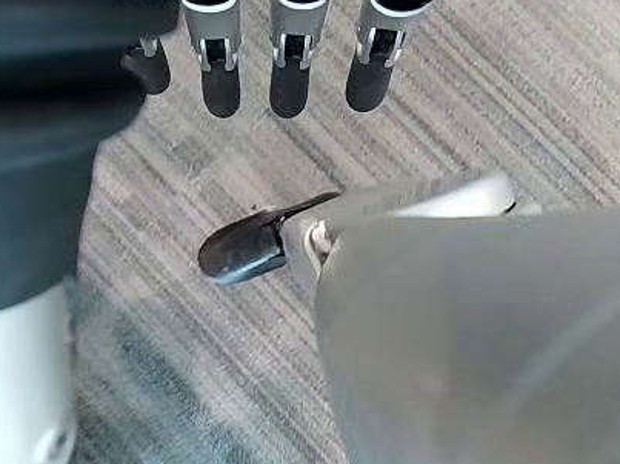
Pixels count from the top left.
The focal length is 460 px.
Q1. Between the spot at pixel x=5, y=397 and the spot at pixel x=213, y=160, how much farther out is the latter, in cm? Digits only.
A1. 43.2

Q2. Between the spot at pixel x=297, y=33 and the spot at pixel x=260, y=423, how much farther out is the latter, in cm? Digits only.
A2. 39.1

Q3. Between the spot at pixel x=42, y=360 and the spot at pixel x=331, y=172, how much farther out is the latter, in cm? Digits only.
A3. 44.5

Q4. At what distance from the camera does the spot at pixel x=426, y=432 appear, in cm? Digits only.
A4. 12.2

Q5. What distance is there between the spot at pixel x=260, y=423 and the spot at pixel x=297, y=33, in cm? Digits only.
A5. 48.4

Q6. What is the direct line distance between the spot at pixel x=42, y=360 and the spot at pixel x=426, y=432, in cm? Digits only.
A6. 9.1

